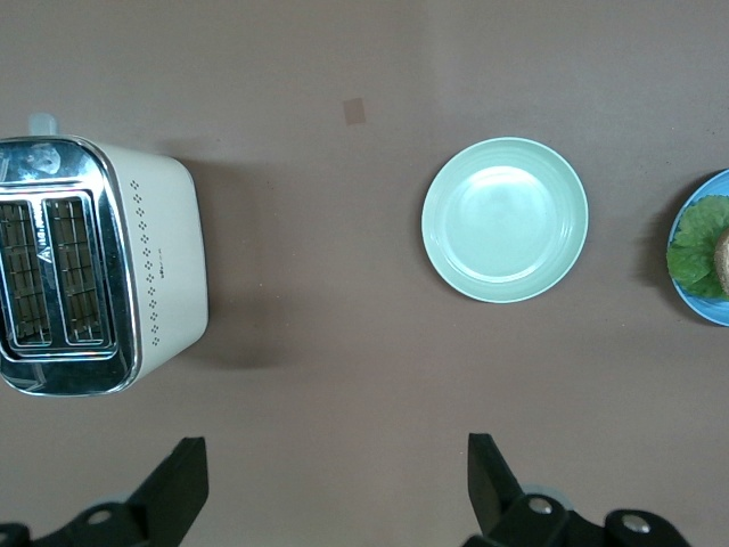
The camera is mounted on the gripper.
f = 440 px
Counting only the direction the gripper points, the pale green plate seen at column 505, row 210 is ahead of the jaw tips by fifteen inches.
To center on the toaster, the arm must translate left.
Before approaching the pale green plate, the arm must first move seven inches to the right and four inches up.
